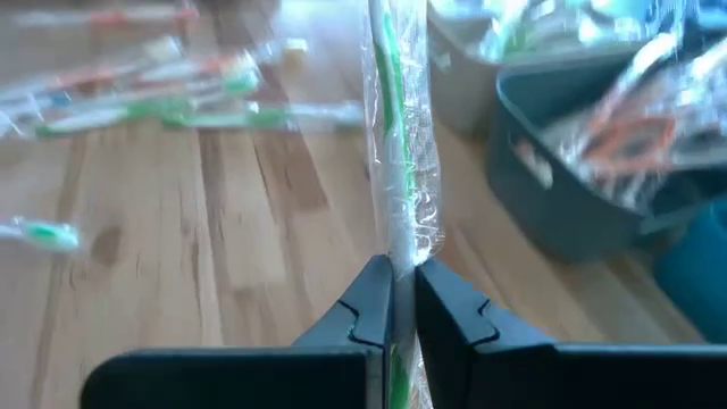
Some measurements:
Find the distance between the green-handled toothbrush at pixel (395, 148) and the camera. Measure in meters.
Looks like 0.105 m.

How far do you reckon the spot at pixel (21, 344) is from the green-handled toothbrush at pixel (395, 148) (meters)?
Approximately 0.237 m.

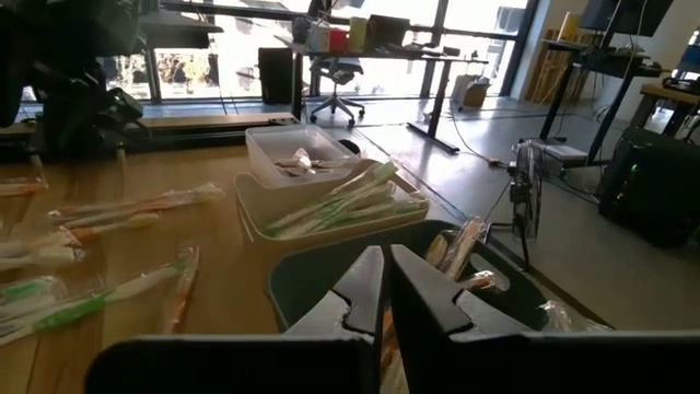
Find the distance between the spot at pixel (569, 48) and the camera. Measure in meters.
Looks like 2.781 m.

How far do you reckon the spot at pixel (569, 48) is from the spot at pixel (645, 209) (meters)?
Approximately 1.379 m.

